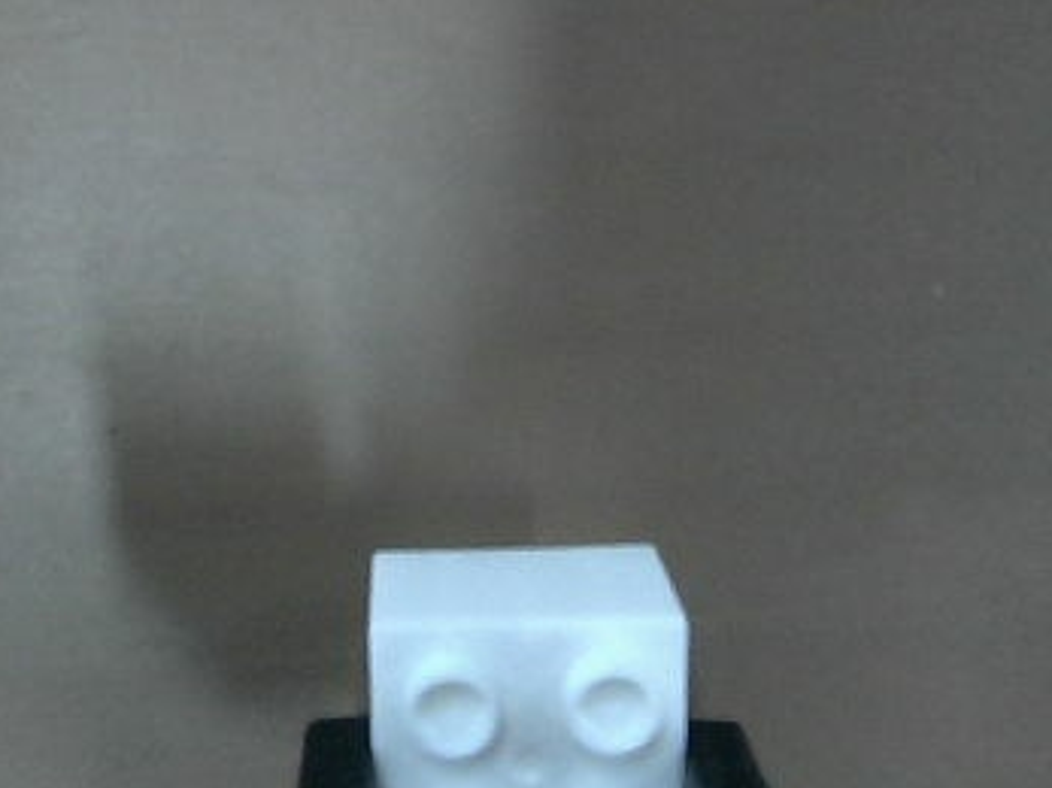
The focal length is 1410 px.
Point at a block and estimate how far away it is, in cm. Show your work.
Pixel: (526, 668)
Endpoints: (371, 725), (686, 725)
Size in the image = 686 - 371 = 315 px
Physical size ~ 3.3 cm
Distance from the camera = focal length * physical size / size in the image = 1410 * 3.3 / 315 = 14.8 cm
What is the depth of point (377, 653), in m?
0.145
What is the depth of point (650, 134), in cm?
19.6
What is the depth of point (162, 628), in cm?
21.3
